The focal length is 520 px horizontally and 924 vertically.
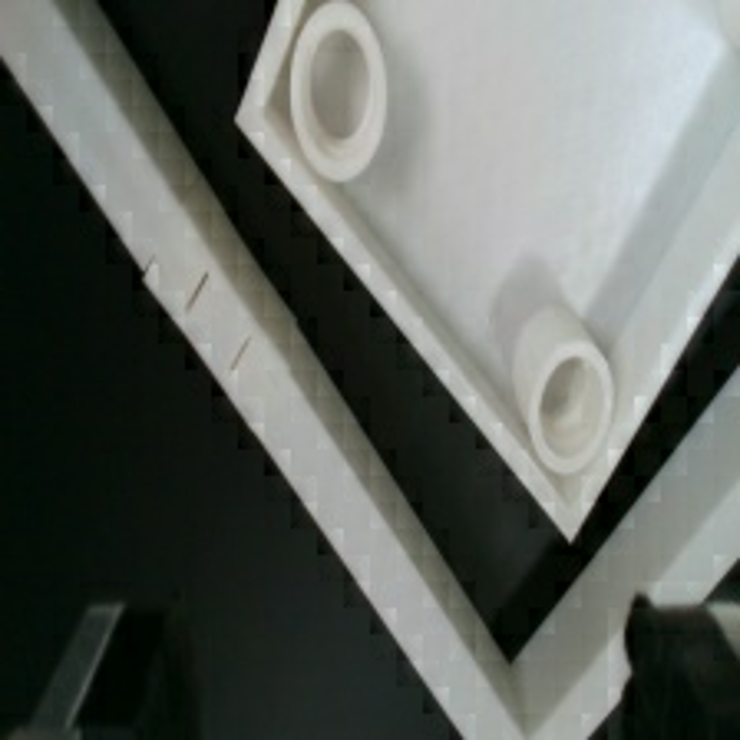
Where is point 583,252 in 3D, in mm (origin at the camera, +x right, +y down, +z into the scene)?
(88, -27, 222)

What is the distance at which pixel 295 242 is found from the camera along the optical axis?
217 millimetres

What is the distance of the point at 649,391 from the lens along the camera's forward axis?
206 mm

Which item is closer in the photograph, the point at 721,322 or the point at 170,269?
the point at 170,269

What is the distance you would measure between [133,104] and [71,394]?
8.4 cm

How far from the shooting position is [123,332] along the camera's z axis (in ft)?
0.727

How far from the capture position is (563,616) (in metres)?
0.253

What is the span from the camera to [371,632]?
0.261 metres

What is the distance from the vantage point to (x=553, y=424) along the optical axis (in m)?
0.229

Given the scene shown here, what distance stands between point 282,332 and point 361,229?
0.133 feet

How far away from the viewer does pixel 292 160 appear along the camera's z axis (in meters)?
0.183

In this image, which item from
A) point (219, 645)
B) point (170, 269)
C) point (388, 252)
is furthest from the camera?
point (219, 645)

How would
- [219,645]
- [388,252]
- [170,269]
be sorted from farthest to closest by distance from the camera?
[219,645]
[388,252]
[170,269]

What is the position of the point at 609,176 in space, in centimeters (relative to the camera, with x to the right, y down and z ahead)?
(9.6, -4.3, 21.5)

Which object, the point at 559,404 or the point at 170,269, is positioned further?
the point at 559,404

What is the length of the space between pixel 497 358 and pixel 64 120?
17.6cm

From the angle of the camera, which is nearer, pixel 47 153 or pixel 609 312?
pixel 47 153

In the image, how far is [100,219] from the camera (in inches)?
8.30

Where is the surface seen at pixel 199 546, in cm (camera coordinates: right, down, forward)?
(-8.3, 4.9, 24.7)

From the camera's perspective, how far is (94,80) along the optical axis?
181mm

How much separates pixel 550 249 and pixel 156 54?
16.3 centimetres

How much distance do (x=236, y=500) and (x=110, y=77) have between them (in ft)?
0.368

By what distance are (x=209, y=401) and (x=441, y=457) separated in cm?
10.5
